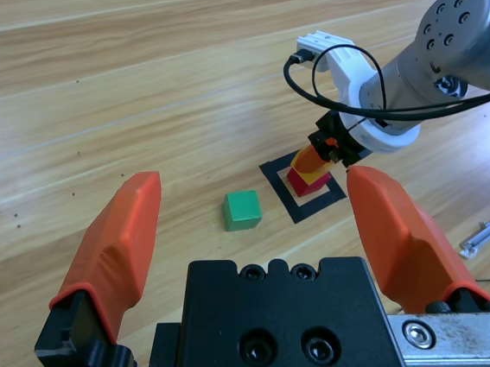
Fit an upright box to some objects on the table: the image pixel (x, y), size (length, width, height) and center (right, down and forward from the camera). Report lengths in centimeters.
1. green cube: [241, 210], [4.3, 4.2, 4.1], [-0.7, 3.9, 45.9] cm

